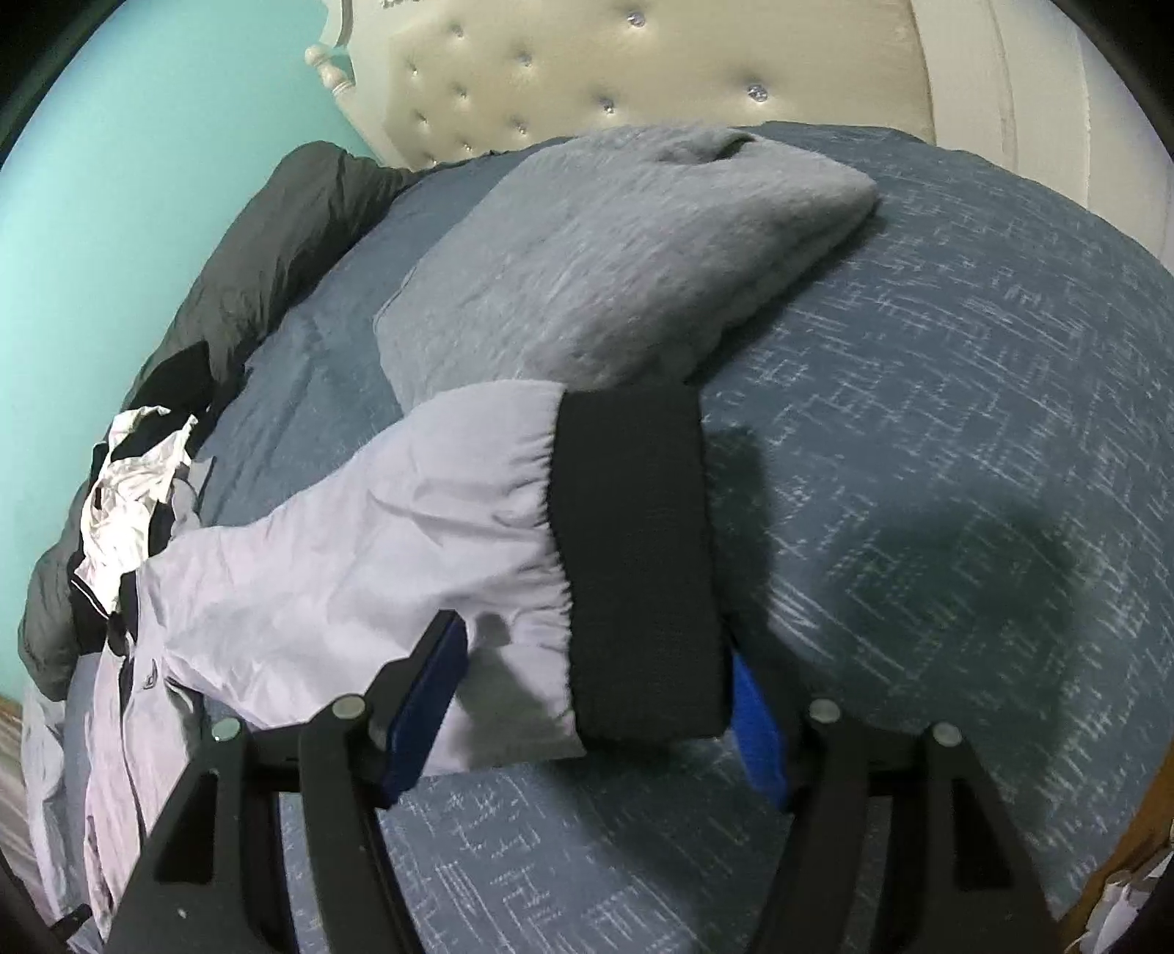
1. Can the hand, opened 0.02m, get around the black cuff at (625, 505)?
No
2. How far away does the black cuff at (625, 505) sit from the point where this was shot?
0.105m
